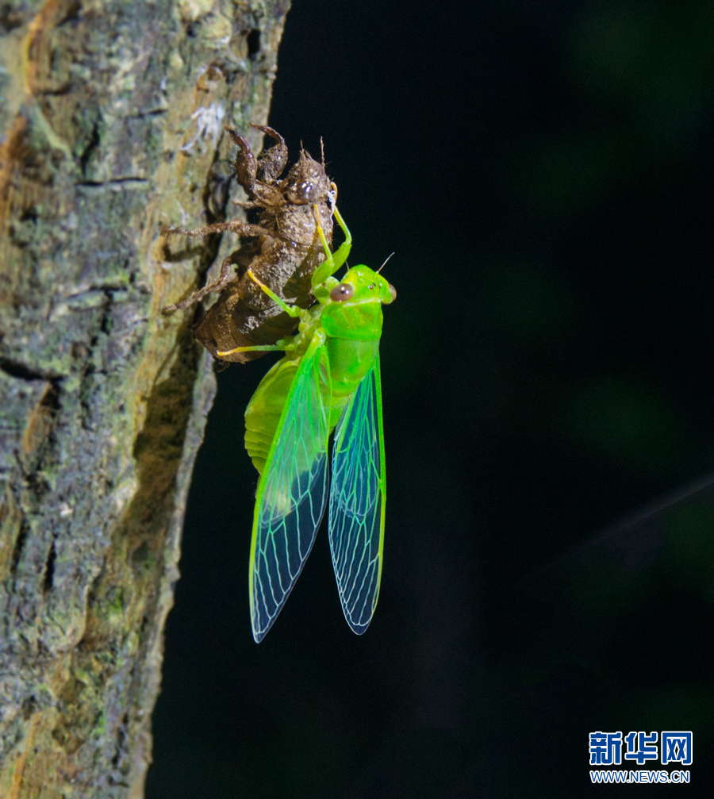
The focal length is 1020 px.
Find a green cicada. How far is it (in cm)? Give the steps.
Location: (302, 436)
Endpoints: (257, 641), (337, 213)
Size in pixels = sqrt((337 - 257)^2 + (641 - 213)^2) = 435 px
Real size: about 6.2 cm
Distance = focal length * real size / size in pixels = 1020 * 6.2 / 435 = 14.5 cm
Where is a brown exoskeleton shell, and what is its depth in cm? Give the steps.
Location: (265, 249)
Endpoints: (232, 359), (302, 150)
Size in pixels = sqrt((302 - 232)^2 + (359 - 150)^2) = 220 px
Real size: about 2.9 cm
Distance = focal length * real size / size in pixels = 1020 * 2.9 / 220 = 13.4 cm
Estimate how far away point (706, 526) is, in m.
0.151
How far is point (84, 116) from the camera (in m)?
0.102
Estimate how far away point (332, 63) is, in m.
0.166
